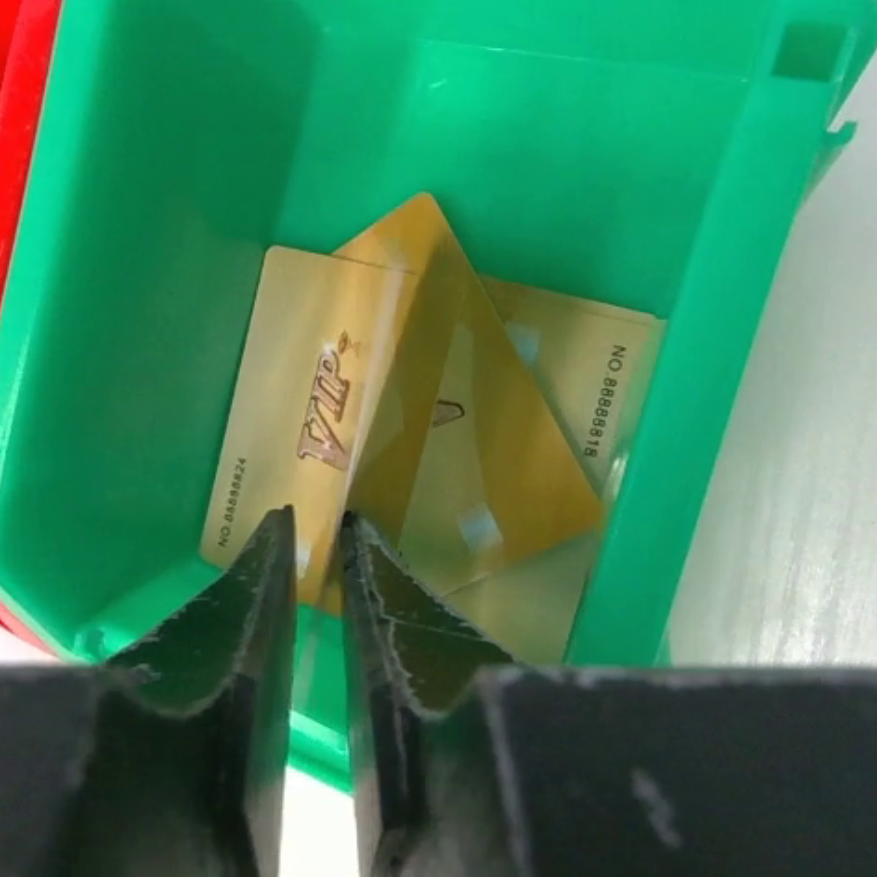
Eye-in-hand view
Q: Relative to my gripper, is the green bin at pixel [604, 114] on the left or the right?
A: right
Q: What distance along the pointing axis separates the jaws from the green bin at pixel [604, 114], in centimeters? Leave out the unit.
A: 8.3
